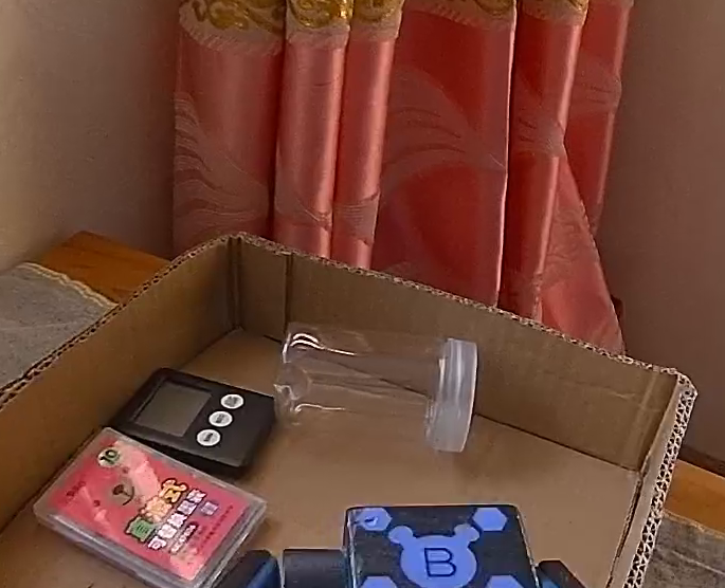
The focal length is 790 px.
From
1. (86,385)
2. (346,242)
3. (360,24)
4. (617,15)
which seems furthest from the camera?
(617,15)

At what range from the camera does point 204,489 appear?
319 millimetres

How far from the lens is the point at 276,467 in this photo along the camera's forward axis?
0.357 metres

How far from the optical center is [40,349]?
1.393 feet

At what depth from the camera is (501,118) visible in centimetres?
67.2

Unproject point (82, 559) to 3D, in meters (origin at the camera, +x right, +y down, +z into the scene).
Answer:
(-0.119, 0.108, 0.301)

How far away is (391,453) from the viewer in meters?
0.374

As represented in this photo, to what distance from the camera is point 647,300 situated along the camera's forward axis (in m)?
1.050

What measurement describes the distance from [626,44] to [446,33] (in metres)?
0.322

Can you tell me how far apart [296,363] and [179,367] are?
86 mm

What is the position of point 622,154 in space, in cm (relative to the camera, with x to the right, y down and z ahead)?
(33.6, -18.8, 98.1)

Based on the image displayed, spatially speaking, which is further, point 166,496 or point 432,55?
point 432,55

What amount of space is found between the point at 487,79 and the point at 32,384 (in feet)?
1.553

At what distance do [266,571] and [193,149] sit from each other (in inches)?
20.36

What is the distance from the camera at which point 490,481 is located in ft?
1.184

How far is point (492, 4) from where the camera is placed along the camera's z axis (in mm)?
611

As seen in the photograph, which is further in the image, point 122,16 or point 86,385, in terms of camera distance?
point 122,16

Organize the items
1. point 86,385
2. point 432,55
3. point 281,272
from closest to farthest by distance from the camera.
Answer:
point 86,385, point 281,272, point 432,55

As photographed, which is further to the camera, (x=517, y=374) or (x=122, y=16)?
(x=122, y=16)

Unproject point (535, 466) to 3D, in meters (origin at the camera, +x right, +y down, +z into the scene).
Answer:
(0.084, 0.084, 0.371)

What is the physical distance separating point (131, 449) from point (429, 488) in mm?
137

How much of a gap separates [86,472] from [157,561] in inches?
2.30

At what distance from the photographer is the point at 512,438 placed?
38.8 centimetres
